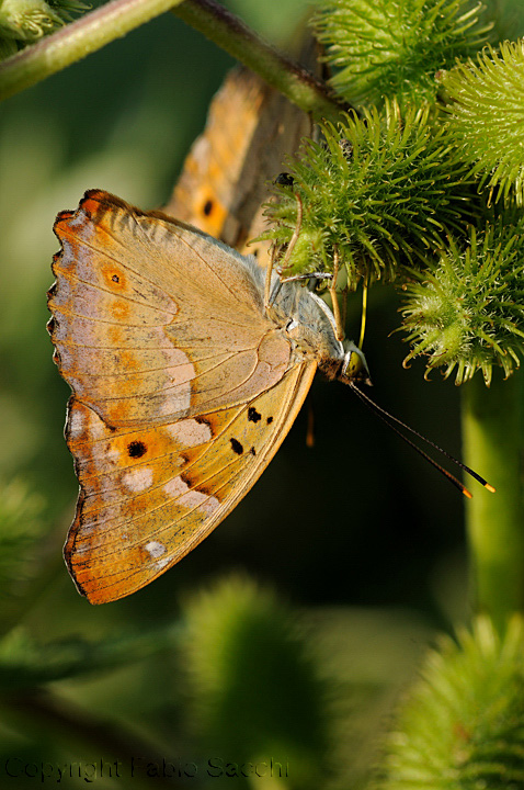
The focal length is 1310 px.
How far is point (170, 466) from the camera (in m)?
0.118
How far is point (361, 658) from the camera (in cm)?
16.2
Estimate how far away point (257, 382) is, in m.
0.120
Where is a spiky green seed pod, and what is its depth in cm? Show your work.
Position in the image: (255, 681)
Endpoints: (216, 585), (302, 787)
Span in the image = sqrt((302 - 216)^2 + (787 - 585)^2) = 220 px
True span ≈ 2.4 cm
Depth = focal length * true span / span in the image = 1310 * 2.4 / 220 = 14.3 cm
